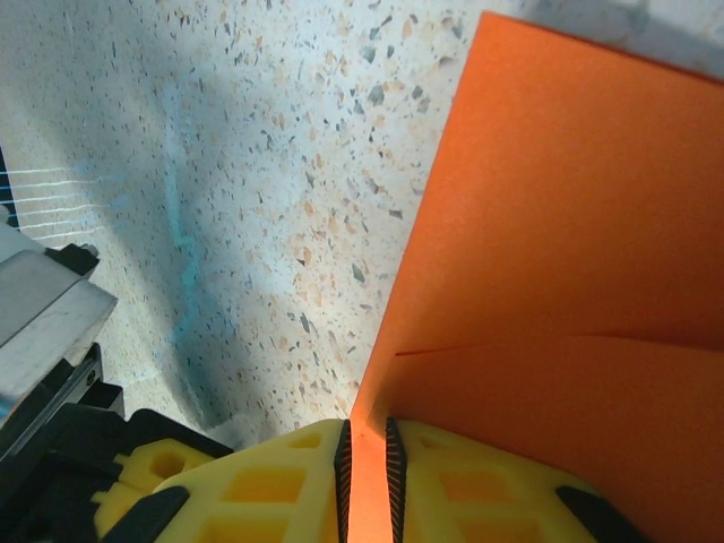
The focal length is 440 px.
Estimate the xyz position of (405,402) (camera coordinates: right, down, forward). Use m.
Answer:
(0.008, 0.025, 0.087)

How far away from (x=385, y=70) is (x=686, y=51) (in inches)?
1.73

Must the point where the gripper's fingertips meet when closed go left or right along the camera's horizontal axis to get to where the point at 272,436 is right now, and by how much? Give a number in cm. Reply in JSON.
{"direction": "left", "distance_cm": 3.1}

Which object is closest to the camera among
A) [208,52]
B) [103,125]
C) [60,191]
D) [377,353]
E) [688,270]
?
[688,270]

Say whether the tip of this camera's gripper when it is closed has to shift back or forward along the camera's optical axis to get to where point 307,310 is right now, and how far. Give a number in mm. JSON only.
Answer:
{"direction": "forward", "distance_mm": 18}

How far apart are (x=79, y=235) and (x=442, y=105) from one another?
0.296 meters

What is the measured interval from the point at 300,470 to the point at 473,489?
0.027 metres

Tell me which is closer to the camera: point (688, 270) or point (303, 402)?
point (688, 270)

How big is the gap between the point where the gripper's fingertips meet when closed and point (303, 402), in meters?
0.035

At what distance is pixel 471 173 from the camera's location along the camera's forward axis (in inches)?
2.54

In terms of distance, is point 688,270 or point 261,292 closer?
point 688,270

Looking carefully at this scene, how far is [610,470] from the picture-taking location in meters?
0.060

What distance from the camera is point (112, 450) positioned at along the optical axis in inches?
5.32

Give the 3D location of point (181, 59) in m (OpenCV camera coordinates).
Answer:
(-0.054, -0.064, 0.129)

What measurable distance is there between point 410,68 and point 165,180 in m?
0.117

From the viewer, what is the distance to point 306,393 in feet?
0.397

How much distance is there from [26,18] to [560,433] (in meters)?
0.340

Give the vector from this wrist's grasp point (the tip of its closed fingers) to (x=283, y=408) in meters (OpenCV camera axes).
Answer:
(-0.026, 0.005, 0.040)

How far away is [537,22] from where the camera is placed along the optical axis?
0.056m

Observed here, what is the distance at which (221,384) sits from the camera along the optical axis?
0.165 meters

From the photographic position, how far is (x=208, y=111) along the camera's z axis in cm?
12.4

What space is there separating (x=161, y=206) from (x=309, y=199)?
0.095m

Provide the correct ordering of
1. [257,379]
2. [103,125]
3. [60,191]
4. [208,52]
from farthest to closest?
[60,191]
[103,125]
[257,379]
[208,52]

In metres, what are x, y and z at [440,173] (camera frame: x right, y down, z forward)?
(0.012, -0.016, 0.069)

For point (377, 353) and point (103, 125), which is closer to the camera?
point (377, 353)

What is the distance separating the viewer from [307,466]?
0.068 m

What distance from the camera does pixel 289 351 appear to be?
12.2cm
